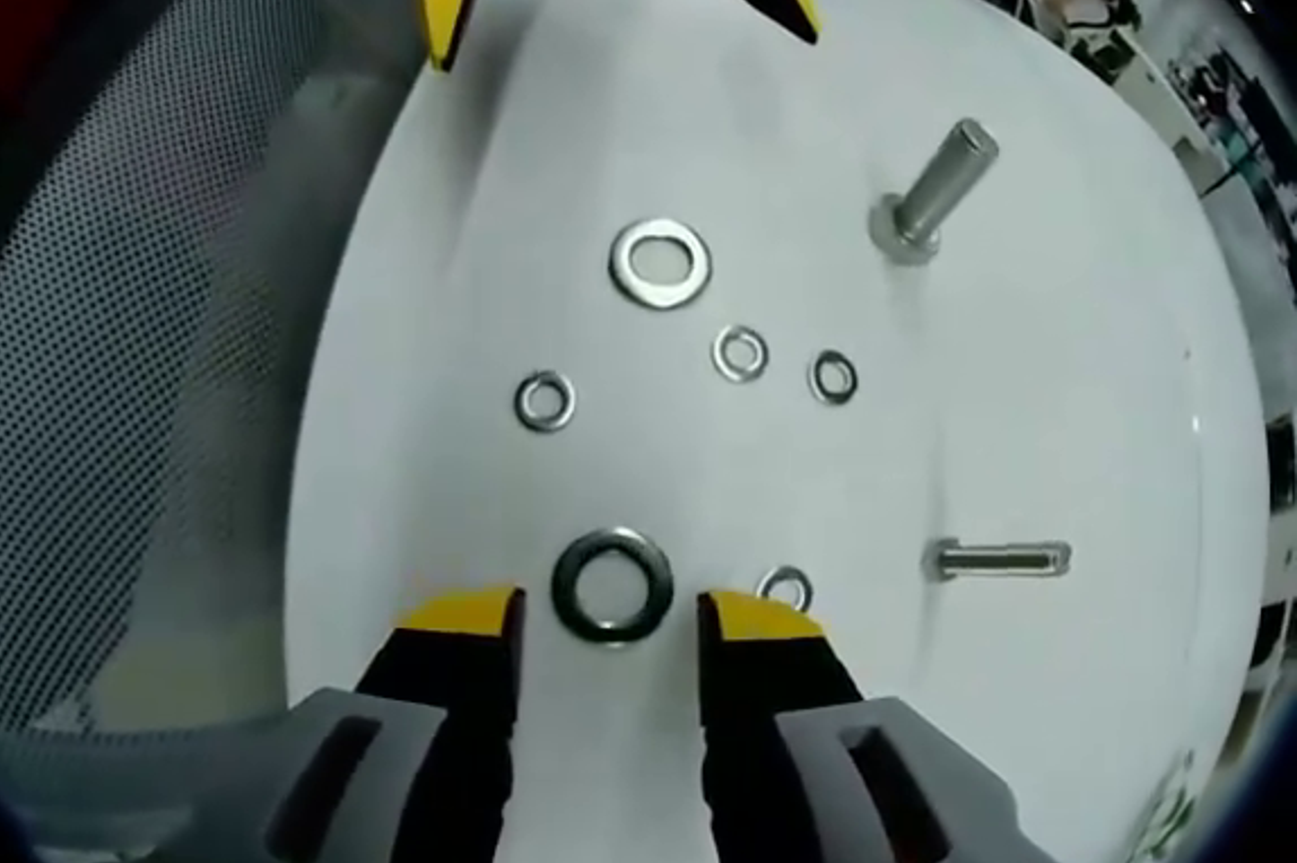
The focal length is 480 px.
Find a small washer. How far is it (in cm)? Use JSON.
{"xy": [545, 380], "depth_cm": 15.0}
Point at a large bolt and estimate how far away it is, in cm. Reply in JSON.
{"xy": [907, 222], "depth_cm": 14.8}
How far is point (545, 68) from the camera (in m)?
0.198
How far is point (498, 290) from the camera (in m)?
0.161
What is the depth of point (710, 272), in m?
0.159
